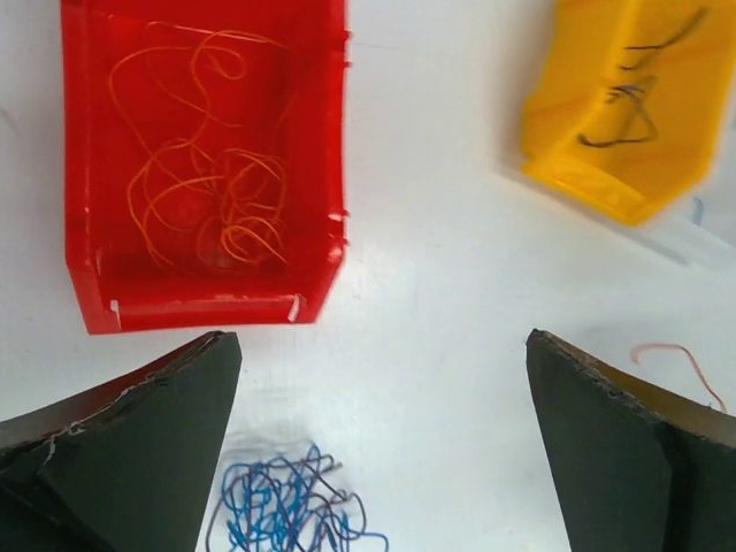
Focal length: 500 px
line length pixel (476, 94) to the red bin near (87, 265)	28.2 centimeters
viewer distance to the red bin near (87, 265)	21.0 centimeters
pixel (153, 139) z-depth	27.4 centimeters
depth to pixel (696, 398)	48.6 centimeters
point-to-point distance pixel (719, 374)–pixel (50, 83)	61.5 centimeters
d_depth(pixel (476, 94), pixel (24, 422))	28.4 centimeters
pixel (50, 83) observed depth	26.3 centimeters
